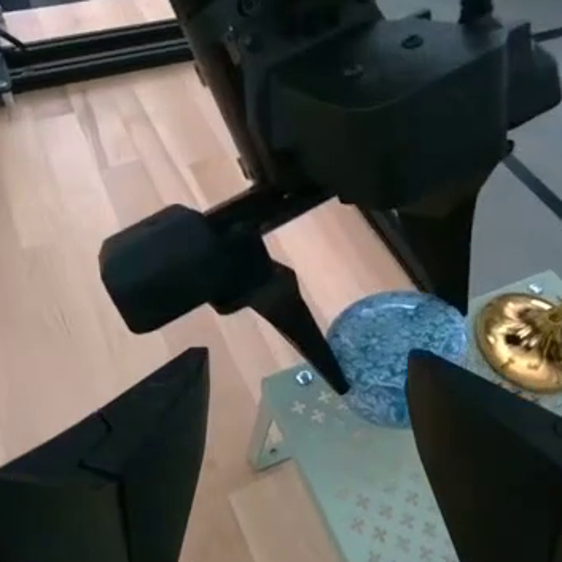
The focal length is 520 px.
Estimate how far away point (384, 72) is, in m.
0.131
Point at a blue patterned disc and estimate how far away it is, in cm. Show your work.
Location: (397, 320)
Opposite edges: (347, 401), (435, 298)
Size in the image = sqrt((435 - 347)**2 + (401 - 298)**2) = 135 px
Physical size ~ 6.2 cm
Depth = focal length * physical size / size in the image = 520 * 6.2 / 135 = 23.9 cm
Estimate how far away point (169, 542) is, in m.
0.079
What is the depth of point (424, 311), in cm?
22.7
